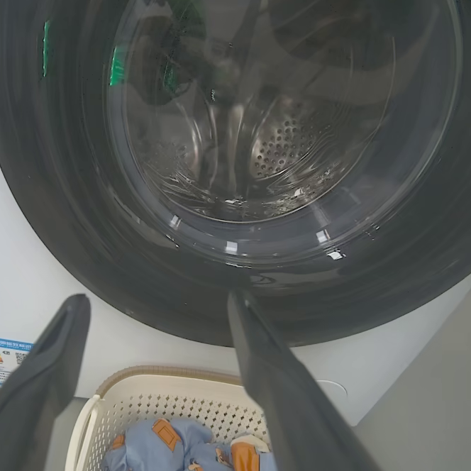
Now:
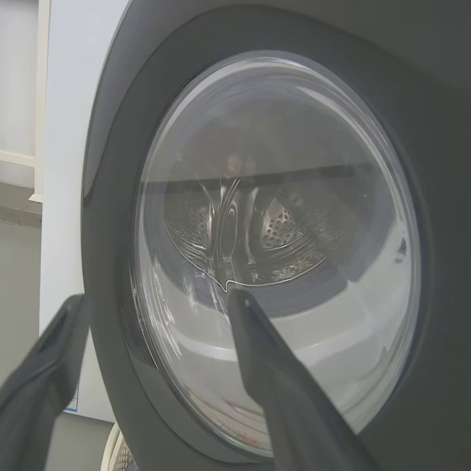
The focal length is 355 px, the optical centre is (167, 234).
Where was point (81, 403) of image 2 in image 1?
hidden
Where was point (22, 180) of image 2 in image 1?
out of view
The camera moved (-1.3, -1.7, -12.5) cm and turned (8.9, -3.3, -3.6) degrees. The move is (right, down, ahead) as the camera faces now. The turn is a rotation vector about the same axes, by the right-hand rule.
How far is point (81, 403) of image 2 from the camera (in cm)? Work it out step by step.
In image 1: hidden, so can't triangulate
Depth ≈ 58.8 cm
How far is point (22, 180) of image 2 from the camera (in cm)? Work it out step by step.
In image 1: out of view, so can't triangulate
Depth ≈ 136.2 cm
